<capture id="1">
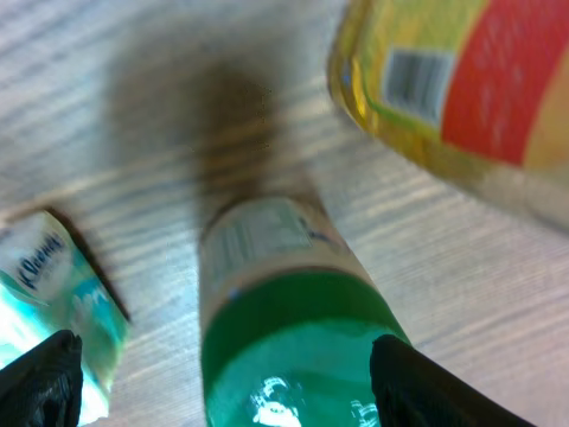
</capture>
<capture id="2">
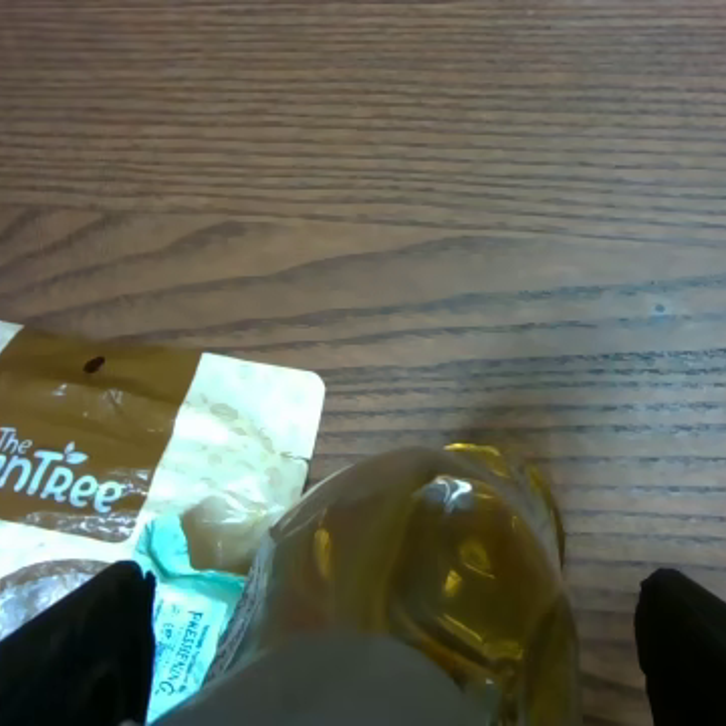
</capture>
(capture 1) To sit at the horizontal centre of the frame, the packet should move right.
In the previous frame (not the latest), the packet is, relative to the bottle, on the left.
